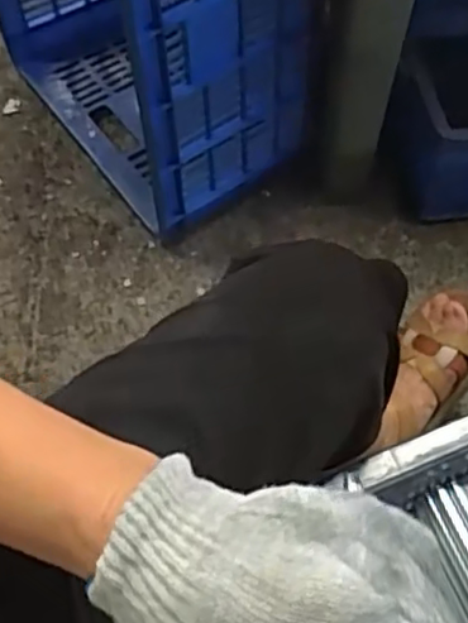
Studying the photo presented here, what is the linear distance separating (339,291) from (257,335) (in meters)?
0.051

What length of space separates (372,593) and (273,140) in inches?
31.51

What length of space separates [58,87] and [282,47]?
43.6 centimetres

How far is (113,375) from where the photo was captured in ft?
1.375

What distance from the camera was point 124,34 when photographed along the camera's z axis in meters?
1.239

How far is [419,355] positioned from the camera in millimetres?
794

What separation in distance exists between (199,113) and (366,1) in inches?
8.42

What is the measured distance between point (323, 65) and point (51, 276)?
0.426 metres

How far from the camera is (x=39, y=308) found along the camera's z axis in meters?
1.001

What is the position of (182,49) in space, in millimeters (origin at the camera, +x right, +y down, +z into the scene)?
(-50, -259, 770)

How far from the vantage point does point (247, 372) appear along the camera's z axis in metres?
0.407

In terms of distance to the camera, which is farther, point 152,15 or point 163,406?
point 152,15

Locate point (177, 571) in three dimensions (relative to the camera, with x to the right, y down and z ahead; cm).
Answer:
(-1.8, 8.4, 26.5)

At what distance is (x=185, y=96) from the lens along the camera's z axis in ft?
2.686

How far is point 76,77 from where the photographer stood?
3.851ft

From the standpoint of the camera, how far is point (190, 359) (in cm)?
40.5

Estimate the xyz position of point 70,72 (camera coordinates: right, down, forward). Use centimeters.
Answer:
(-24.2, -35.7, 117.6)

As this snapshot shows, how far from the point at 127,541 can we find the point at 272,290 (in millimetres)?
182

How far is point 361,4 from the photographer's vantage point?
2.566 feet
